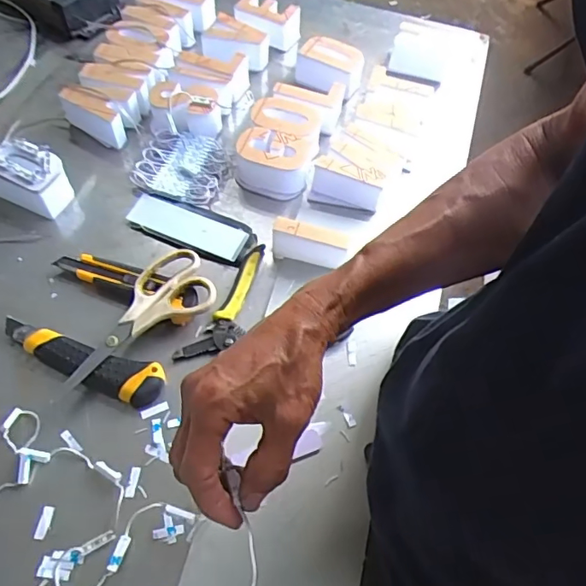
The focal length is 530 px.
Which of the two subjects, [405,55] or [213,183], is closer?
[213,183]

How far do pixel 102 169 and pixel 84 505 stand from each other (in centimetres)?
38.7

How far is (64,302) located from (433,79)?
58.5cm

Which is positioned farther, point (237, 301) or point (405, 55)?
point (405, 55)

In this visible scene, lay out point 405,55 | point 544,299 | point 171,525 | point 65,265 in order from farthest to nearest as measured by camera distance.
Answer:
1. point 405,55
2. point 65,265
3. point 171,525
4. point 544,299

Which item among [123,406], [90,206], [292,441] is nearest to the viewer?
[292,441]

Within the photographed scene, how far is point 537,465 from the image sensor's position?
25.3 centimetres

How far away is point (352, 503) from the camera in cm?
45.6

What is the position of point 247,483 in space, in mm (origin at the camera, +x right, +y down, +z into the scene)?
(-27, 114, 316)

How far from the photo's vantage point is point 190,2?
0.75 meters

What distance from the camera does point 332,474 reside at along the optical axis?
0.47 m

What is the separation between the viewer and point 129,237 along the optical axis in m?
0.59

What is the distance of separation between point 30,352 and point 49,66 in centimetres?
43.4

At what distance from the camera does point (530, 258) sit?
0.925 ft

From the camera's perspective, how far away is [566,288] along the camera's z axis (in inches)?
9.99

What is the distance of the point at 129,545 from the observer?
426 mm

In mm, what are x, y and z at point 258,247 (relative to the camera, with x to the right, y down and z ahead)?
(-38, -50, 584)

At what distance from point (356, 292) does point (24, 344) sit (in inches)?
13.31

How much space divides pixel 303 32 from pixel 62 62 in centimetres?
34.8

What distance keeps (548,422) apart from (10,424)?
428 millimetres

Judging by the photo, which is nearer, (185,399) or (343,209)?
(185,399)

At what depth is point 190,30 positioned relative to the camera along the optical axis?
73.9 cm

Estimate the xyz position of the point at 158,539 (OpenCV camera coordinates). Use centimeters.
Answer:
(-11.0, 20.2, 43.5)
